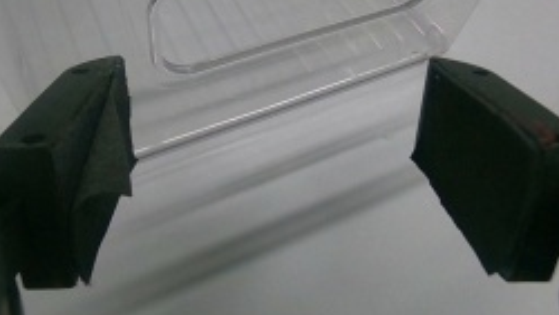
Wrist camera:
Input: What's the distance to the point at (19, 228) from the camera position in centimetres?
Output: ~7.2 cm
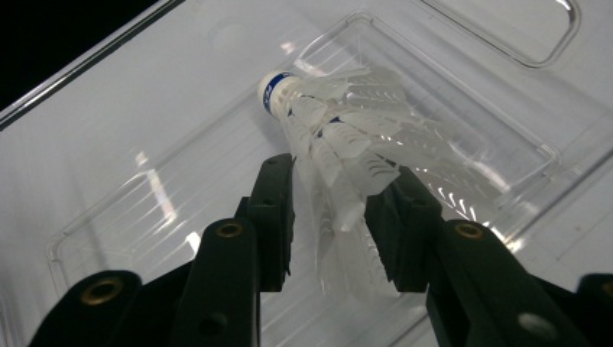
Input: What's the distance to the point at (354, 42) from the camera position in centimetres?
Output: ~20.6 cm
